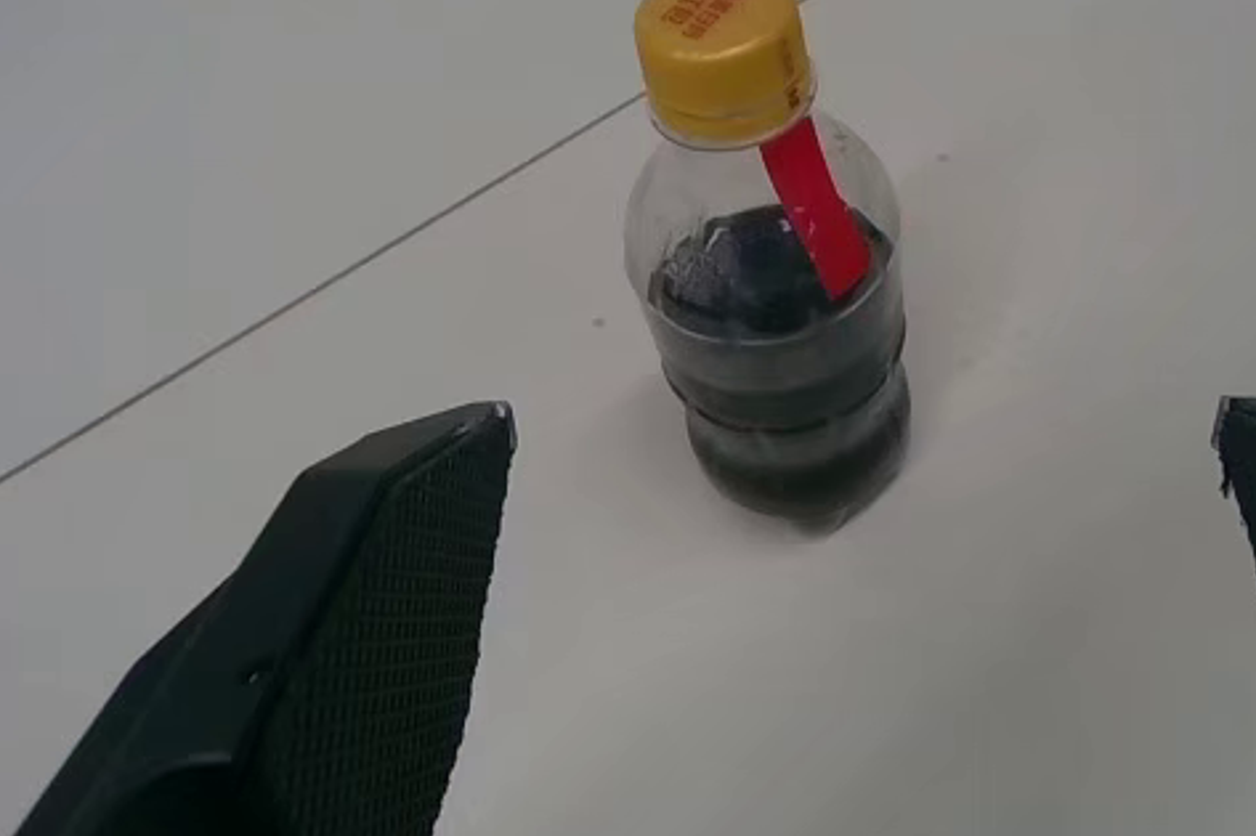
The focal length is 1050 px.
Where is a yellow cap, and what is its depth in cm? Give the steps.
Position in the image: (720, 46)
Opposite edges: (644, 70), (803, 38)
Size in the image = √((803 − 644)² + (70 − 38)²) = 162 px
Actual size ≈ 2.7 cm
Depth = focal length × actual size ÷ size in the image = 1050 × 2.7 ÷ 162 = 17.5 cm
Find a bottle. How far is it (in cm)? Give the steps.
Position in the image: (763, 224)
Opposite edges: (625, 253), (898, 237)
Size in the image = √((898 − 625)² + (253 − 237)²) = 273 px
Actual size ≈ 5.7 cm
Depth = focal length × actual size ÷ size in the image = 1050 × 5.7 ÷ 273 = 21.9 cm
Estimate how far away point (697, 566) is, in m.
0.27
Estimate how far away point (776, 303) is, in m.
0.21
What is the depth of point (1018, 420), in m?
0.29
